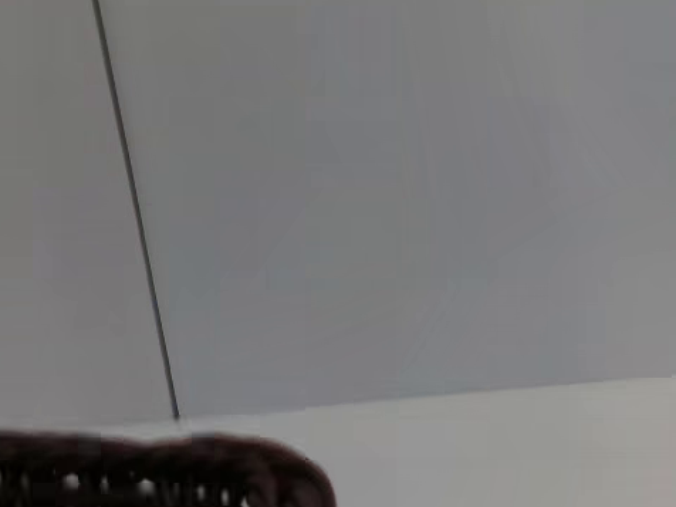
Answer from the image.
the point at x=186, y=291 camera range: 53.6 centimetres.
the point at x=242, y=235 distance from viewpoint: 51.9 centimetres.
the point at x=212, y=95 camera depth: 47.9 centimetres.
